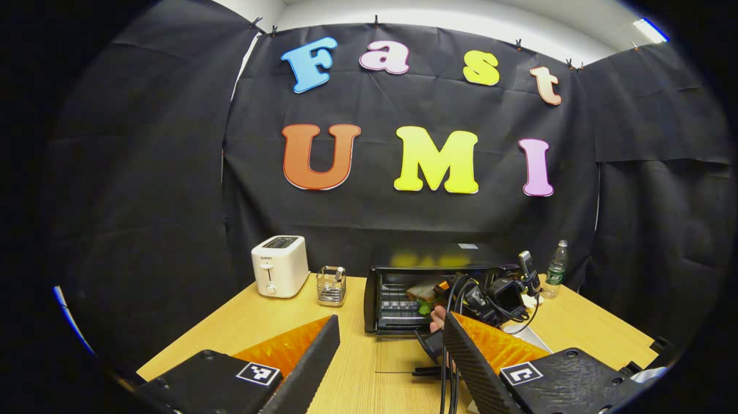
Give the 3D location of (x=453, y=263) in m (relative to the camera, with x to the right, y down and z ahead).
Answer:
(0.171, 0.130, 0.441)

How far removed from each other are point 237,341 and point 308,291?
301mm

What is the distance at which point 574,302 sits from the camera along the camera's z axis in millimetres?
452

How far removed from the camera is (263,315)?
0.474 metres

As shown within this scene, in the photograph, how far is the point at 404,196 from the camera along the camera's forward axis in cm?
85.8

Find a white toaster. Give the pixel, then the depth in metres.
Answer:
[280,265], 0.560 metres

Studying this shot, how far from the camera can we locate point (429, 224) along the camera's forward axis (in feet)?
2.779

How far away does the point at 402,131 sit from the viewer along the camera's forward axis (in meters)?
0.848

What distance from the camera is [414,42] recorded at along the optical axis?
0.813m

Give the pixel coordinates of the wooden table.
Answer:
(369, 396)

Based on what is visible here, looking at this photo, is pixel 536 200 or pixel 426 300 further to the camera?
pixel 536 200

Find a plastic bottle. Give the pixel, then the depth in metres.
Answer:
(555, 269), 0.490 metres

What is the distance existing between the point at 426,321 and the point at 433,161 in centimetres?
64.7

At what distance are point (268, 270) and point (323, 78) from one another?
2.726ft

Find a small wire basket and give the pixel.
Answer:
[331, 285]

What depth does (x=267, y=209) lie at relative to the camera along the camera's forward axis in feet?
2.801

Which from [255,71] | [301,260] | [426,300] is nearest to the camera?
[426,300]

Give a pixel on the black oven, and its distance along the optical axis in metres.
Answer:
[392,293], 0.564 metres

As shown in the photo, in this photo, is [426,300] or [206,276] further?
[206,276]

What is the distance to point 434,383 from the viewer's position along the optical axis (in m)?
0.276

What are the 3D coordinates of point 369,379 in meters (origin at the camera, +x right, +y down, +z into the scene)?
(-0.011, 0.330, 0.296)

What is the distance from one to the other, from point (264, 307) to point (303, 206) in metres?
0.451
